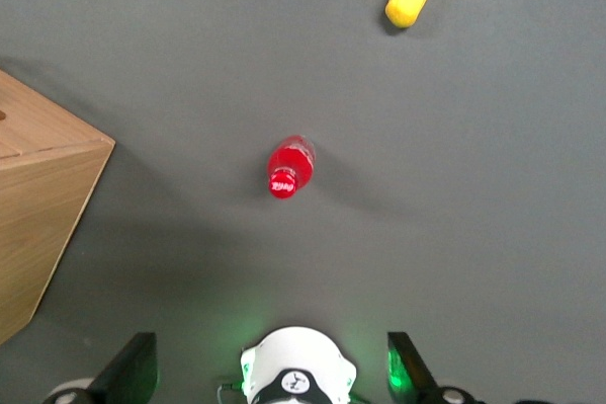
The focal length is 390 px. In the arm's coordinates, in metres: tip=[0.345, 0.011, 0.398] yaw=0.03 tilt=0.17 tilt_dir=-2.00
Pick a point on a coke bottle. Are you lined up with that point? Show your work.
Coke bottle: at (289, 167)
Spot straight below the gripper: (303, 181)
Gap right in the picture ~ -0.012 m
Gap up in the picture ~ 0.019 m
Picture right, in the arm's axes = (cos(yaw), sin(yaw)) = (cos(0.03), sin(0.03)) = (1.000, 0.030)
Picture up, in the arm's axes = (-sin(yaw), cos(yaw)) = (-0.030, 1.000)
Move = gap right * picture right + gap up * picture up = -0.012 * (1.000, 0.030) + 0.019 * (-0.030, 1.000) = (-0.013, 0.019) m
New position = tip + move = (0.345, 0.011) + (-0.013, 0.019) = (0.332, 0.030) m
Distance to move = sqrt((-0.013)**2 + 0.019**2) = 0.023 m
Lined up (within 0.02 m)? 0.023 >= 0.02, so no
